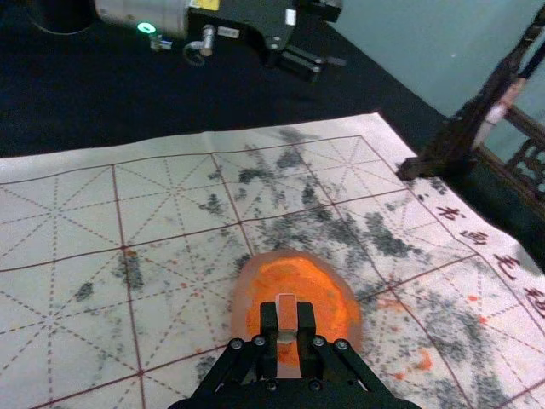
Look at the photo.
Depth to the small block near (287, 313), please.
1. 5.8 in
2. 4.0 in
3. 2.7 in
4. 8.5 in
1
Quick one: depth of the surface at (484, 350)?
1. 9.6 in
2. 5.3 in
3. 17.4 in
1
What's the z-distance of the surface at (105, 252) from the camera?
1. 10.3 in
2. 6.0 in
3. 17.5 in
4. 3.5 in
1
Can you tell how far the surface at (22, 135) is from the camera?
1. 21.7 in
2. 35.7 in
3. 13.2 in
3
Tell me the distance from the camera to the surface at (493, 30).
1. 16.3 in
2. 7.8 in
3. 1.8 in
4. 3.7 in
1
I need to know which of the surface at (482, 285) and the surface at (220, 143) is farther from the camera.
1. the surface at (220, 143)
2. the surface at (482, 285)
1
